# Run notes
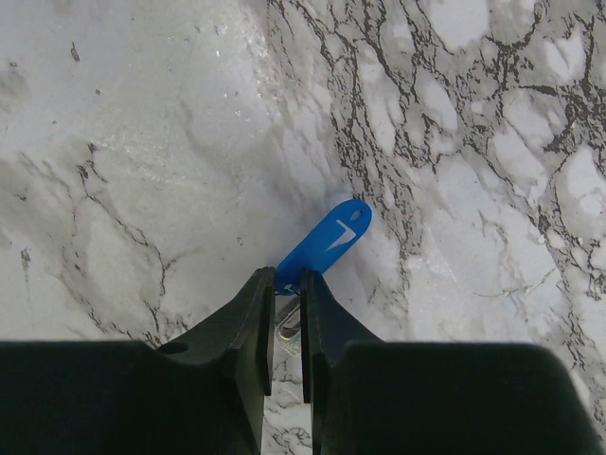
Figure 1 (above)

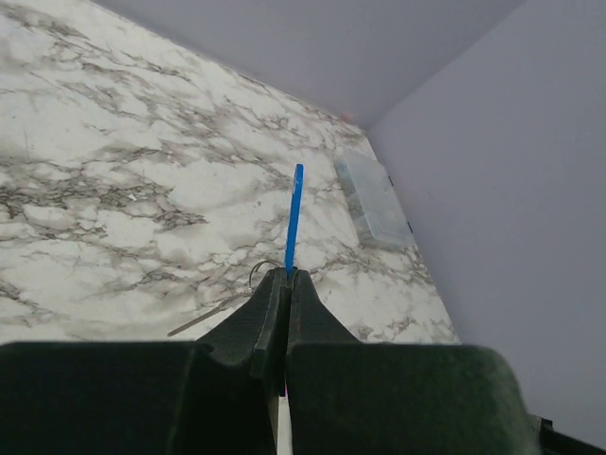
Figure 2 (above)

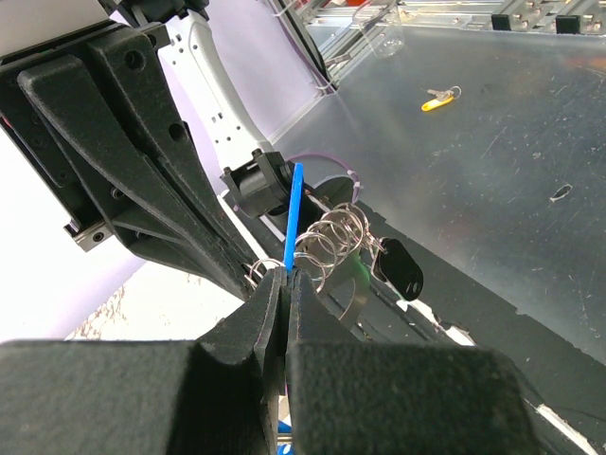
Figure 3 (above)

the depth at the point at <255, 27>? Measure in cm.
68.2
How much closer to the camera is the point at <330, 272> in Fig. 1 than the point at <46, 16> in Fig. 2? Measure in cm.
27.8
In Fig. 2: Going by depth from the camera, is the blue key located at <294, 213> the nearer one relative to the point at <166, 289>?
yes
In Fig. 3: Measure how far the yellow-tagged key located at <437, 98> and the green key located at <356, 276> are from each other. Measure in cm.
49.9
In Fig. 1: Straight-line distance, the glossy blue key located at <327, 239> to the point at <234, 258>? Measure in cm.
3.9
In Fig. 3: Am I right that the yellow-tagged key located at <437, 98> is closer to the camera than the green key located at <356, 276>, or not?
no
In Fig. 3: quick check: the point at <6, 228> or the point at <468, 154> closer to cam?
point at <468, 154>
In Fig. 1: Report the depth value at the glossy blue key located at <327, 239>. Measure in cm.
14.6
